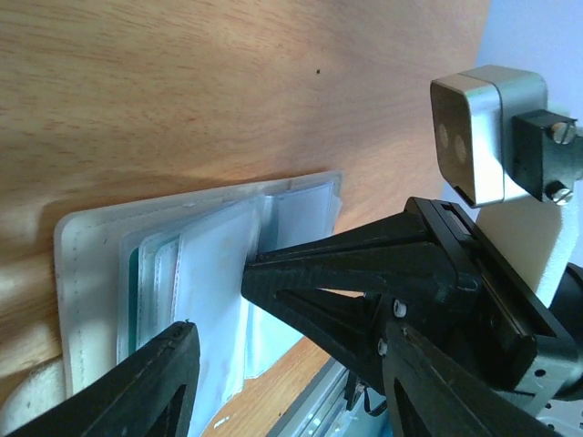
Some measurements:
(1) For this image, determine the depth of the surface at column 156, row 299.
[a] 108 millimeters
[b] 179 millimeters
[c] 296 millimeters
[d] 65 millimeters
Solution: a
(2) Please report the distance between the lens and the surface at column 366, row 90.
[a] 121 millimeters
[b] 224 millimeters
Solution: b
(3) Distance of the surface at column 490, row 154 from the lens?
[a] 113 millimeters
[b] 27 millimeters
[c] 70 millimeters
[d] 44 millimeters
Solution: a
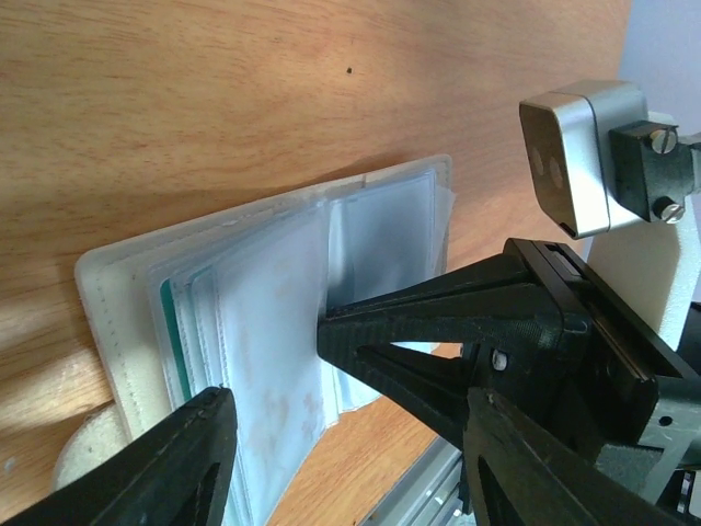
(4) For this image, determine the depth of the surface at column 613, row 262.
[a] 146 millimeters
[b] 221 millimeters
Solution: a
(5) Please report the distance between the lens and the surface at column 56, row 401.
[a] 12 millimeters
[b] 100 millimeters
[c] 24 millimeters
[d] 49 millimeters
Solution: b
(6) Distance of the surface at column 277, row 376 from the lens?
[a] 143 millimeters
[b] 288 millimeters
Solution: a
